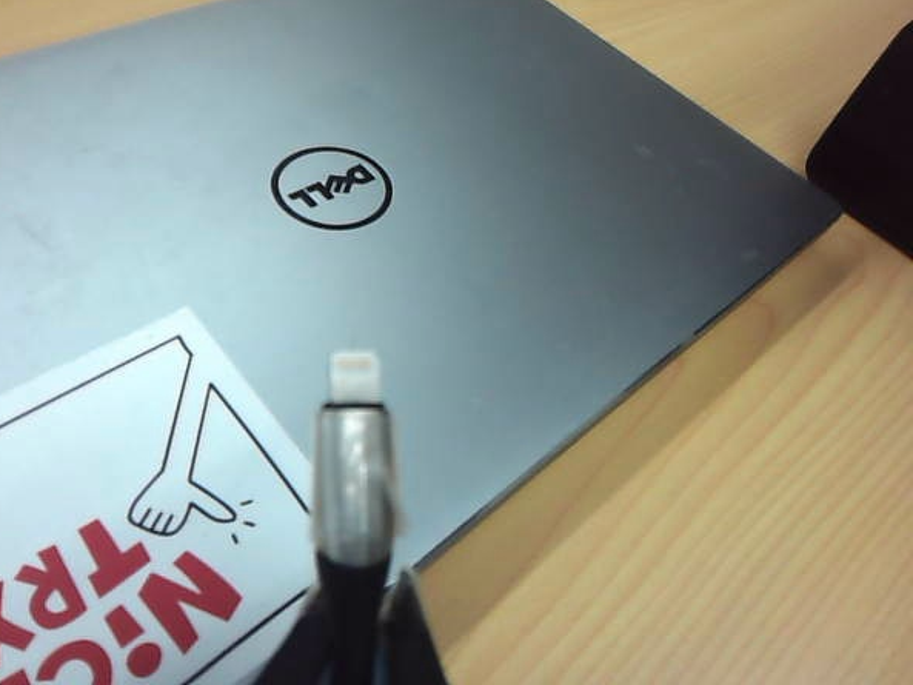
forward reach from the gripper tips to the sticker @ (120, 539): 4.8 centimetres
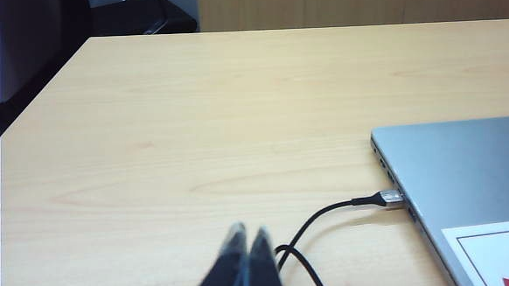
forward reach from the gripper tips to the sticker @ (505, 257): 10.8 centimetres
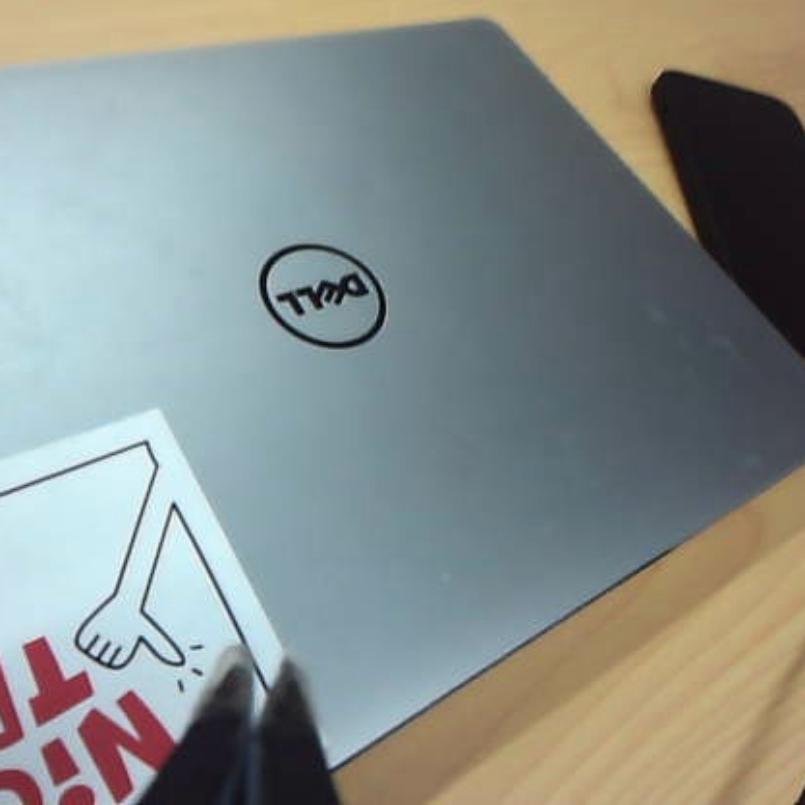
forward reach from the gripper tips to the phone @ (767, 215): 29.8 centimetres
